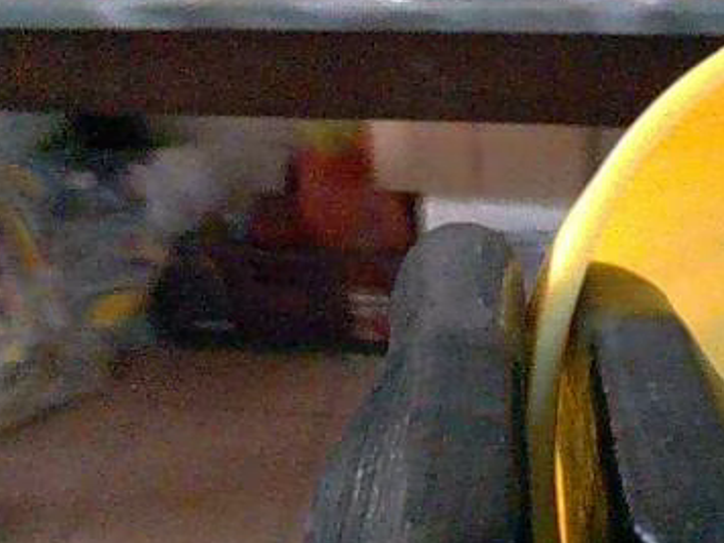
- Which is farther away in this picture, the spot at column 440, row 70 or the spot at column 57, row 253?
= spot at column 57, row 253
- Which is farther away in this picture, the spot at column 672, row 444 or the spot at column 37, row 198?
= spot at column 37, row 198
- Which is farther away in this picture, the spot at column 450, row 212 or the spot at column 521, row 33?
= spot at column 450, row 212
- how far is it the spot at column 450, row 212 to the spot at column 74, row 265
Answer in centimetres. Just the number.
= 54
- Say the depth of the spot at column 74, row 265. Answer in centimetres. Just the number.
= 124
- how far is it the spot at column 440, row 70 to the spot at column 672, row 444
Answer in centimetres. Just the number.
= 50
